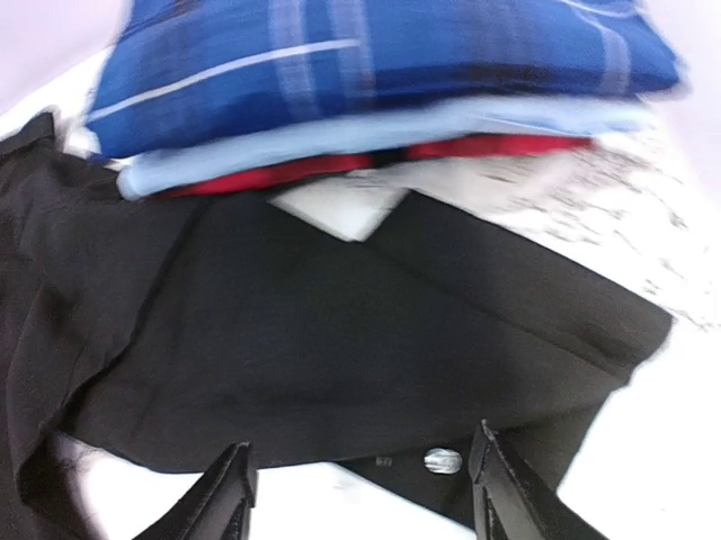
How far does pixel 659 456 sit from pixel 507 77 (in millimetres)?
199

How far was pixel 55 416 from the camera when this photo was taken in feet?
0.60

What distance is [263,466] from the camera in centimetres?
16.7

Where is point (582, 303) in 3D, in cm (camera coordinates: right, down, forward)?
(11.1, 1.7, 16.3)

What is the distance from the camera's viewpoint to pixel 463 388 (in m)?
0.16

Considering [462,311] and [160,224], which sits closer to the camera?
[462,311]

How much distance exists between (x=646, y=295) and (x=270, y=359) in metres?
0.20

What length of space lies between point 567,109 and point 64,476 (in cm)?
35.4

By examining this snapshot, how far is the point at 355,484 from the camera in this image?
16.5 cm

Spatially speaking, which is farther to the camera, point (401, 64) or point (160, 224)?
point (160, 224)

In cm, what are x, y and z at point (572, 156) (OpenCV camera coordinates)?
(13.4, -6.7, 20.3)

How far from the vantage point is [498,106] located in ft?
0.46

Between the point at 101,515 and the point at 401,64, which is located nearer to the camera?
the point at 401,64

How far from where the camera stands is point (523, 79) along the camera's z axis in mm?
124

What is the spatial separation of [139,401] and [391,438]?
138 mm

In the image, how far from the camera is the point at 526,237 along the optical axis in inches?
7.12

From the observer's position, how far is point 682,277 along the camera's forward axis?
0.552 ft

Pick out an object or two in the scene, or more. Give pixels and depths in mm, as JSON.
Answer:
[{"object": "white button", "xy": [443, 460], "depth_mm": 160}, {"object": "black sleeve", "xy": [316, 326], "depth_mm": 184}]
